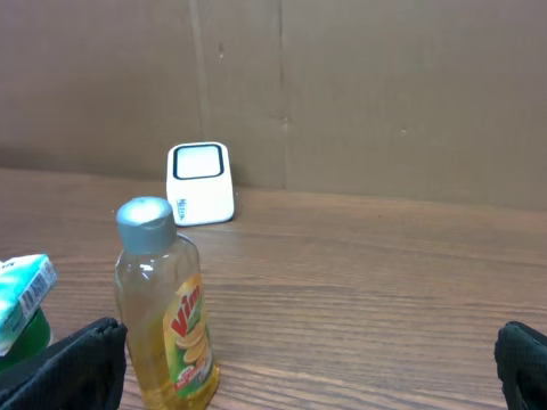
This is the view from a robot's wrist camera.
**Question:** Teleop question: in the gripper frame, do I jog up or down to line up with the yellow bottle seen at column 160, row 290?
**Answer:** Move down.

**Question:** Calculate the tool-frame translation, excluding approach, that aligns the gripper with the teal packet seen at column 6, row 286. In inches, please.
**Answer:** It's 7.9 in left and 2.9 in down.

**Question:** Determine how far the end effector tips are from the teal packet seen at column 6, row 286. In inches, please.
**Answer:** 9.5 in away.

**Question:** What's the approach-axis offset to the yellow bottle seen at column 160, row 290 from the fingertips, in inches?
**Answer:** Looks like 4.3 in.

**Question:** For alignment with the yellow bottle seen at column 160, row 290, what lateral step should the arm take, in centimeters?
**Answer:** About 9.8 cm left, I think.

